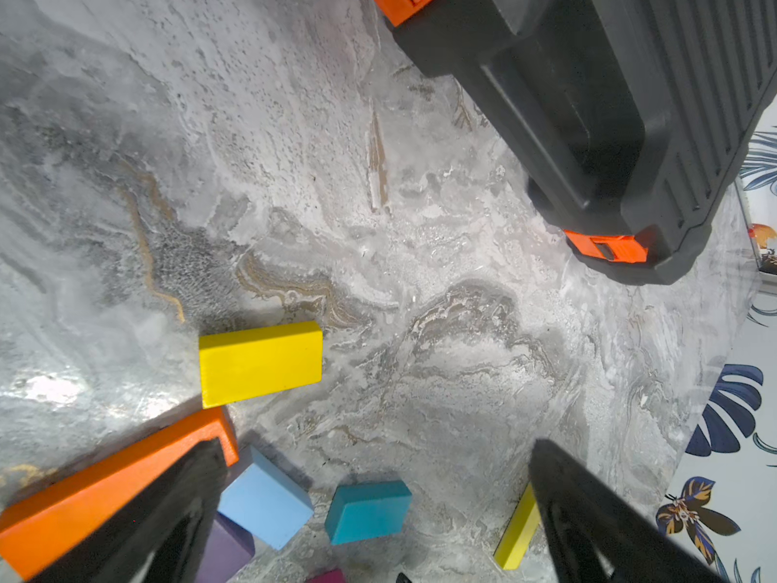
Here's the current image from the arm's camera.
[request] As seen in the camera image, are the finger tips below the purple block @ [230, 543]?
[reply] Nope.
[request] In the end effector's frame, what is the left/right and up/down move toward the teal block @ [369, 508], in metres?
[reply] It's 0.005 metres left and 0.147 metres down.
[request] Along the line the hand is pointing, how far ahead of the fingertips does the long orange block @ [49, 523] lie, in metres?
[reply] Roughly 0.016 metres.
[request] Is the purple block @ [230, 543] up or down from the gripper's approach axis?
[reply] Move the gripper down.
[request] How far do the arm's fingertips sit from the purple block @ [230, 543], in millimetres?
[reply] 144 millimetres away.
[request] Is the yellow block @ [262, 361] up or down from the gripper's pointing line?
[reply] Move the gripper down.
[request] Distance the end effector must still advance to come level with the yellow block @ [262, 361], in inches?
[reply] Roughly 2.6 inches ahead of the tips.
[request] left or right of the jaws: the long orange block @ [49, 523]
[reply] For the long orange block @ [49, 523], it's left.
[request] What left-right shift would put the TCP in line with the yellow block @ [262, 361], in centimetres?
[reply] Maybe 5.8 centimetres left.
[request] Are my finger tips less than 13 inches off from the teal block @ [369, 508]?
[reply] yep
